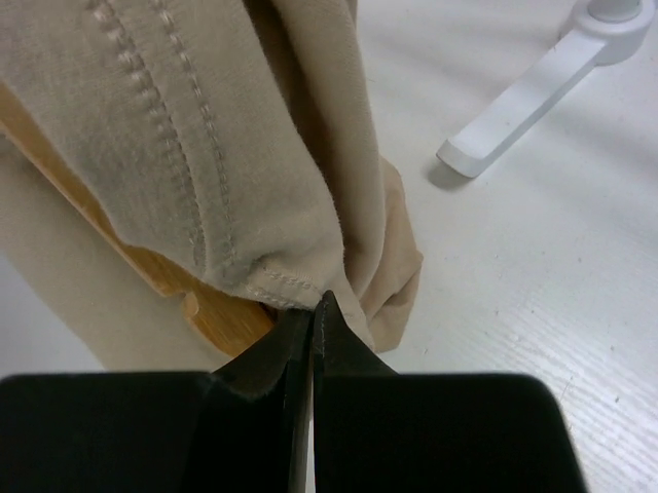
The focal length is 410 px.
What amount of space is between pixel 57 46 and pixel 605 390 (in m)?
0.27

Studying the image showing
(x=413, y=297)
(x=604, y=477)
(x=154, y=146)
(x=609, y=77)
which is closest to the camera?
(x=154, y=146)

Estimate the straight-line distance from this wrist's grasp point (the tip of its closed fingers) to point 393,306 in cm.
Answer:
12.1

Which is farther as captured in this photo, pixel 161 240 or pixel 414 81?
pixel 414 81

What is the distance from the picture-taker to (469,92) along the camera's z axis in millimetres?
338

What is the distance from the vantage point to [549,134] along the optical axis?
0.30 m

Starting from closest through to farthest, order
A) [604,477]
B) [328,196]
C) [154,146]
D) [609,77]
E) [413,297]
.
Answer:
[154,146] → [328,196] → [604,477] → [413,297] → [609,77]

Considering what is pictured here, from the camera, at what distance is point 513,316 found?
0.811 ft

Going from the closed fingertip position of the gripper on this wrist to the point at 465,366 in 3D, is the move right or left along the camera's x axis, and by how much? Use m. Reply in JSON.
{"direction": "right", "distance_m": 0.085}

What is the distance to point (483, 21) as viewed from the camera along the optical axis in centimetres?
37.4

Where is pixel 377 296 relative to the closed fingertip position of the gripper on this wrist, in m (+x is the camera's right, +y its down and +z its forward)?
(0.034, 0.010, 0.101)

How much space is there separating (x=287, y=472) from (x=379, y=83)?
1.178 feet

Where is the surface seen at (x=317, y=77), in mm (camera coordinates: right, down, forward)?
(-4, -48, 112)

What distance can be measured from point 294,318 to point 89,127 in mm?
69

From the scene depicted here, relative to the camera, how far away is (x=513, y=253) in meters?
0.27

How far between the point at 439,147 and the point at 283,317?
247 millimetres

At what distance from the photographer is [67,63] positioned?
0.08 m

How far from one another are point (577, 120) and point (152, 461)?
354 mm

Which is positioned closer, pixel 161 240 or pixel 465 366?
pixel 161 240

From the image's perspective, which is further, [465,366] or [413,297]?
[413,297]

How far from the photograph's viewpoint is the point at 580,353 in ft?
0.75

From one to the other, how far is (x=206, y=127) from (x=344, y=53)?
4.5 cm

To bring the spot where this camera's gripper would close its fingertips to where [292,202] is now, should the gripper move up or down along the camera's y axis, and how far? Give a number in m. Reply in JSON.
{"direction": "up", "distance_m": 0.032}

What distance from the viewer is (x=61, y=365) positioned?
0.31 metres

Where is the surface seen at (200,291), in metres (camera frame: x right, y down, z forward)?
(-0.040, 0.013, 0.126)

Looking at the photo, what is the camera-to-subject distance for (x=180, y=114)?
0.290ft

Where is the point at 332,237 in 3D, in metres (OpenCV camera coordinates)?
(0.000, -0.004, 0.128)
